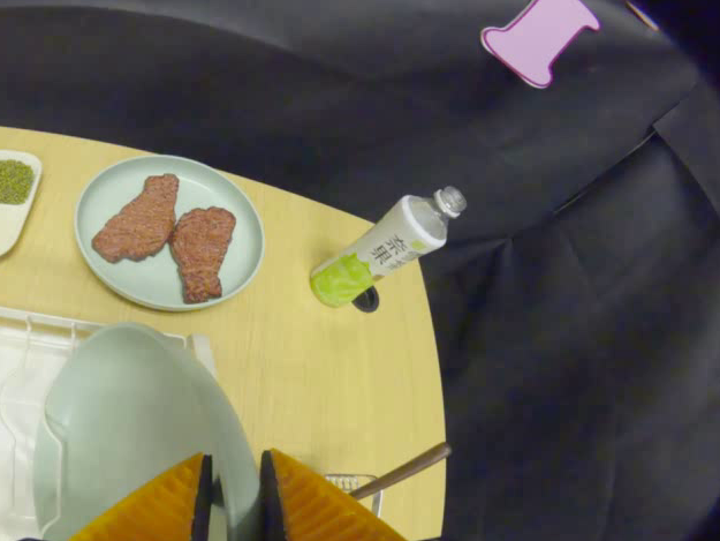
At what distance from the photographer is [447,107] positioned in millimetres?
538

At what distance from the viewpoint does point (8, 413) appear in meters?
0.170

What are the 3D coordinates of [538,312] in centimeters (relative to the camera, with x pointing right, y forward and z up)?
(42.9, 78.9, -9.0)

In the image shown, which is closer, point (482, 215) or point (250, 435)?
point (250, 435)

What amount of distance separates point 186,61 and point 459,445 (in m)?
1.045

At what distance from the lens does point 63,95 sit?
1.119 feet

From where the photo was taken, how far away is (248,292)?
0.405m

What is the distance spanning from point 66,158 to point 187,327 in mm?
312

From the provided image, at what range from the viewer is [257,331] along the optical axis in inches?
15.15

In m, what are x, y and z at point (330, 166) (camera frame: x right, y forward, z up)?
(-0.041, 0.615, 0.203)

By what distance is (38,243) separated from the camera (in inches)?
10.65

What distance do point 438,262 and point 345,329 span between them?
0.521 metres

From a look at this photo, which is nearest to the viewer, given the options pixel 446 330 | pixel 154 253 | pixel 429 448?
pixel 154 253

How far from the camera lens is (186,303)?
333 millimetres

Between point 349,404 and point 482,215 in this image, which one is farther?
point 482,215

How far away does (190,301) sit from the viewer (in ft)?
1.087

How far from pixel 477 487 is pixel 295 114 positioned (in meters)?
0.977
